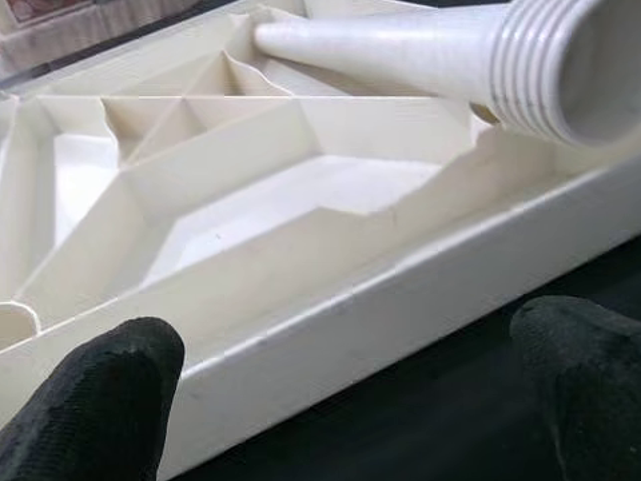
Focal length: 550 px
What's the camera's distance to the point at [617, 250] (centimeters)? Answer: Approximately 18.6 cm.
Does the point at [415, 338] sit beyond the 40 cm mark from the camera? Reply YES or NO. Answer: NO.
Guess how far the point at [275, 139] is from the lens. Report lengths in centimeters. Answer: Approximately 25.9 cm.
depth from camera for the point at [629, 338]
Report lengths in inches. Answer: Approximately 2.9 in.
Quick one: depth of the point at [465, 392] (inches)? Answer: Approximately 6.6 in.
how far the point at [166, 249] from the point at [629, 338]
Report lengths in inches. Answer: Approximately 7.7 in.
